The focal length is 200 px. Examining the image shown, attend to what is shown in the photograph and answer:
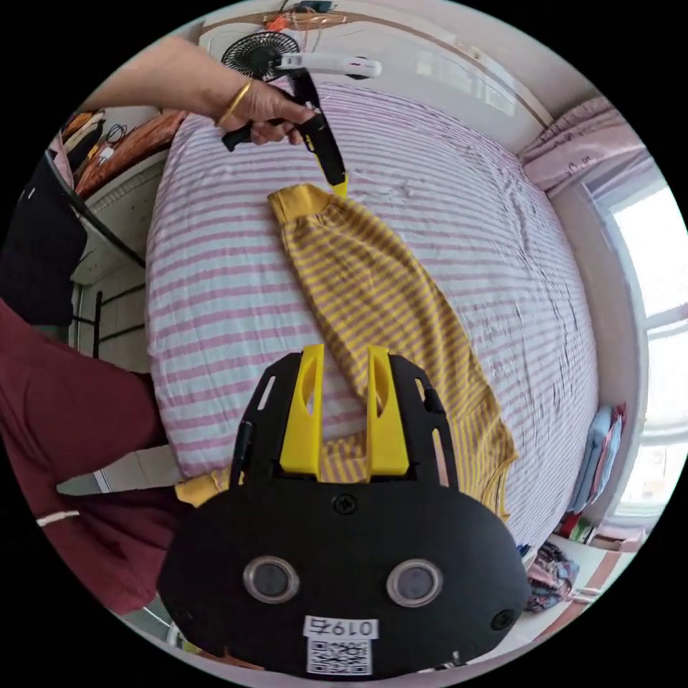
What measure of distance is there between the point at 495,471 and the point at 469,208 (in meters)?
0.77

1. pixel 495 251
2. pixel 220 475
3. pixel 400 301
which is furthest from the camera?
pixel 495 251

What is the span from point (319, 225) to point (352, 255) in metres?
0.09

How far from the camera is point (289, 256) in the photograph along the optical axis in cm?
32.6

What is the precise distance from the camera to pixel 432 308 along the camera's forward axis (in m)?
0.38

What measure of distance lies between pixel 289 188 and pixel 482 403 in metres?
0.61

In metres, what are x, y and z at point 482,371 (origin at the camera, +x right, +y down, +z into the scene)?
(0.316, 0.047, 0.401)

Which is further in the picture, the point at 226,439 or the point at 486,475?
the point at 486,475

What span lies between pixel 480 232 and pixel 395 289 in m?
0.41

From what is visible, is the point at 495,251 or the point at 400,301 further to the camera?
the point at 495,251

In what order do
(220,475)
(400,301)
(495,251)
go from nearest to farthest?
(220,475)
(400,301)
(495,251)

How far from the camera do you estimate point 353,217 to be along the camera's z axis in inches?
13.55

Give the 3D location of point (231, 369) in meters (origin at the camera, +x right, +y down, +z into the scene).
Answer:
(-0.181, 0.029, 0.290)

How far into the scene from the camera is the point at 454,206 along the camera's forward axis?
452mm

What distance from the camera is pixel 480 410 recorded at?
39.1 cm

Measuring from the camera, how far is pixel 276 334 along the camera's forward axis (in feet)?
1.04

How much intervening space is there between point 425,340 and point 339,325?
0.558ft

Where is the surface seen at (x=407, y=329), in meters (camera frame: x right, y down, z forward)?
(0.116, -0.040, 0.363)

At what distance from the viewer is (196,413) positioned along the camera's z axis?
267 mm

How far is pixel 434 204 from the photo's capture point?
0.43 meters

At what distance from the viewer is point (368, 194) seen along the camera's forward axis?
0.38 m

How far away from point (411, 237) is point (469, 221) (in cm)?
26.7
